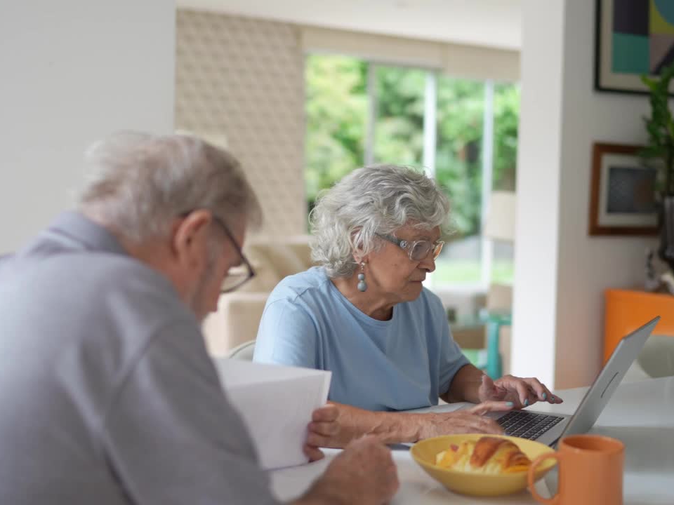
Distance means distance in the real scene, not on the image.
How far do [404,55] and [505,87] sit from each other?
4.84ft

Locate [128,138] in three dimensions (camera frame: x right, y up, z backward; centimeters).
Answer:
(-24, 13, -95)

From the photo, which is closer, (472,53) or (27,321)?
(27,321)

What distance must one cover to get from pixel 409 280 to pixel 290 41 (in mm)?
6335

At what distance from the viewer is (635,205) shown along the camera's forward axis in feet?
13.4

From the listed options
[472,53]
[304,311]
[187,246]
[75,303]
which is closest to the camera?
[75,303]

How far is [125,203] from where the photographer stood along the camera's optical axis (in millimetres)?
898

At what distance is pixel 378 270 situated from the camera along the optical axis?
189cm

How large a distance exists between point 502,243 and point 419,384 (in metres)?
7.46

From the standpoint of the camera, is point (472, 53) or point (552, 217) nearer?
point (552, 217)

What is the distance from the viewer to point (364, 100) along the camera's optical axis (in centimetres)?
867

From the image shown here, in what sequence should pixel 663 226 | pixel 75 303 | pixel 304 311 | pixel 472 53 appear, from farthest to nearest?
pixel 472 53, pixel 663 226, pixel 304 311, pixel 75 303

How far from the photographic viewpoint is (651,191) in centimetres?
412

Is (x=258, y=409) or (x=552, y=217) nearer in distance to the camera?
(x=258, y=409)

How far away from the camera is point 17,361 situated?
0.78 m

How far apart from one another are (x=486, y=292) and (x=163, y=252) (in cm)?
762

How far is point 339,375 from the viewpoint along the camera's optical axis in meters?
1.81

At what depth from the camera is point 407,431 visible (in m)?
1.52

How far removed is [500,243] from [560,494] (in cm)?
829

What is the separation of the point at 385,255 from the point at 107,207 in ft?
3.45

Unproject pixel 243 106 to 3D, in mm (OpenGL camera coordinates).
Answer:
(-877, 1365, -7709)

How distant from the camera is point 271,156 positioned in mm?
7845

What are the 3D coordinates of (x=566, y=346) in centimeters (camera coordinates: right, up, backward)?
(113, -46, -400)
